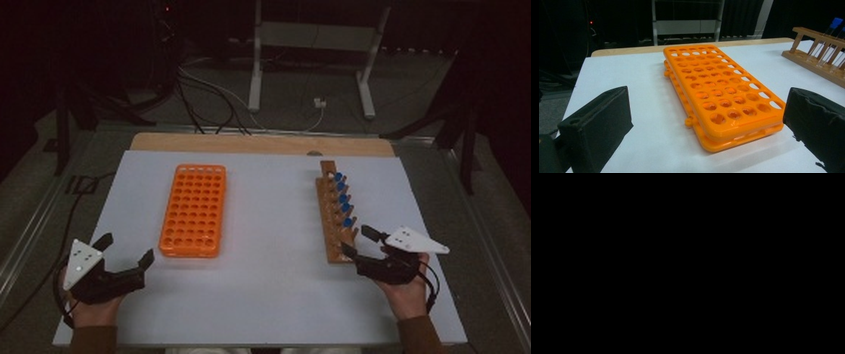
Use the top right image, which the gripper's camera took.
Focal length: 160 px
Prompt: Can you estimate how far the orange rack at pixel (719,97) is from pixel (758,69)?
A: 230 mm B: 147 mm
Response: A

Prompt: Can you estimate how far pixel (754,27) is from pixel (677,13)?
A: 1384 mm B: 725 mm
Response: A

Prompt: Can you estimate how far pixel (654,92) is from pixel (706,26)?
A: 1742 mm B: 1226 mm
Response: A

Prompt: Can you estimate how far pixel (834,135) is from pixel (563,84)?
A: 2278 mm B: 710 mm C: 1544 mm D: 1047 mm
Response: C

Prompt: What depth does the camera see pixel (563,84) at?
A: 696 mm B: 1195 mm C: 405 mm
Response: B

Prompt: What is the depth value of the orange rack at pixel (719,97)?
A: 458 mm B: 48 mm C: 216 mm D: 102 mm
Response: C

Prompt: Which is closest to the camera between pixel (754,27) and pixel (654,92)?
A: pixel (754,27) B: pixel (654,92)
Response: B

